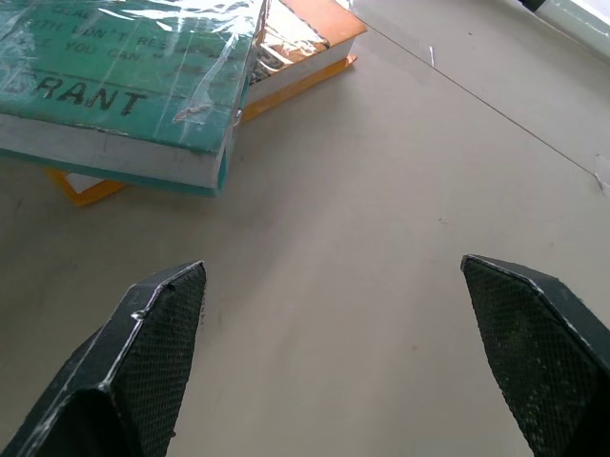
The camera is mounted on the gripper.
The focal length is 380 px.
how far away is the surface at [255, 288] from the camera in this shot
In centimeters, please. 17.7 centimeters.
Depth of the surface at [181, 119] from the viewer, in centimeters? 14.5 centimeters.
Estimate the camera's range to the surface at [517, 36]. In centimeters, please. 37.7 centimeters.
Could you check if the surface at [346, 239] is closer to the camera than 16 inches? Yes.
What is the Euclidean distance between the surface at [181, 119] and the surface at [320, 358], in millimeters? 117 millimeters.
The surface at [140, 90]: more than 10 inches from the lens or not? No.
